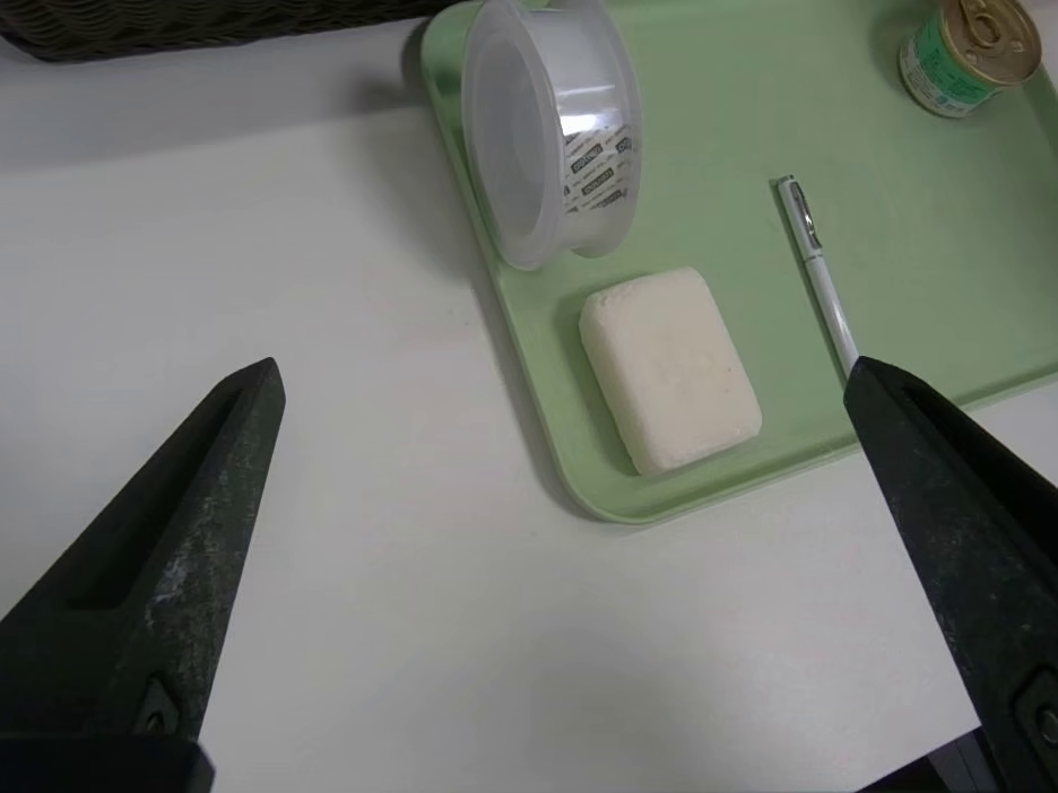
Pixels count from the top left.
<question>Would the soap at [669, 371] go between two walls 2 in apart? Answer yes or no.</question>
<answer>No</answer>
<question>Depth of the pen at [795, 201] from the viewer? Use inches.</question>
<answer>15.0 in</answer>
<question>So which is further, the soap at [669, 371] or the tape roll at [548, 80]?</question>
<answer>The soap</answer>
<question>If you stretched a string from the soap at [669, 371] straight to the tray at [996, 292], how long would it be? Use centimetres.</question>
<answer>22.6 cm</answer>
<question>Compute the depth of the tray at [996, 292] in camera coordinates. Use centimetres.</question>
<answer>40.3 cm</answer>
